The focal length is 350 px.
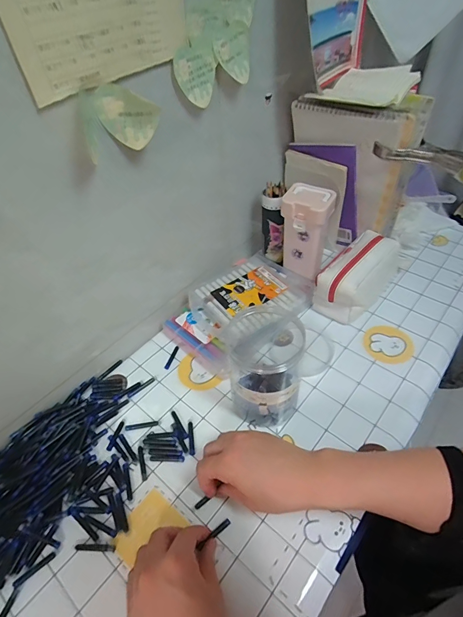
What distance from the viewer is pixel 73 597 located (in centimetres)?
38.4

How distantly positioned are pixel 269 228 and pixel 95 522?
21.51 inches

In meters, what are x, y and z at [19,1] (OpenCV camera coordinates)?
(-0.177, -0.257, 0.297)

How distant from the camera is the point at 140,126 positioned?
0.414 metres

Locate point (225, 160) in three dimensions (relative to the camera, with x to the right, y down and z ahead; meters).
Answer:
(-0.011, -0.261, 0.626)

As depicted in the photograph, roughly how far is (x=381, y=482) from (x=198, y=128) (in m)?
0.512

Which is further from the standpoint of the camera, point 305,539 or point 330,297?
point 330,297

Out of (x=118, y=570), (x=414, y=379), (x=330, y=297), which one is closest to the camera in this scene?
(x=118, y=570)

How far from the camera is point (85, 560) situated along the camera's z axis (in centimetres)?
40.5

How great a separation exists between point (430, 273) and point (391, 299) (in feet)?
0.425

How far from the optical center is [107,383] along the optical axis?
0.570 meters

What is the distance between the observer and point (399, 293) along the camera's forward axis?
69.1 cm

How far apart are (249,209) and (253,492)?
541 millimetres

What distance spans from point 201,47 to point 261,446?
49.0cm

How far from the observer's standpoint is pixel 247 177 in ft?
2.253

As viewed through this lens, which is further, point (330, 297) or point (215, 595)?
point (330, 297)

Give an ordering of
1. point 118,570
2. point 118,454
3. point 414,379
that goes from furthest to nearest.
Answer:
point 414,379
point 118,454
point 118,570

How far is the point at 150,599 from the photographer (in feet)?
1.018

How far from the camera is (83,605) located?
1.245 feet

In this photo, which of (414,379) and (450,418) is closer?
(414,379)

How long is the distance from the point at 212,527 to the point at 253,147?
1.980ft

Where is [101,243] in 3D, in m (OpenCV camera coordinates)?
(-0.197, -0.099, 0.538)

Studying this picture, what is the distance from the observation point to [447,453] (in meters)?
0.383
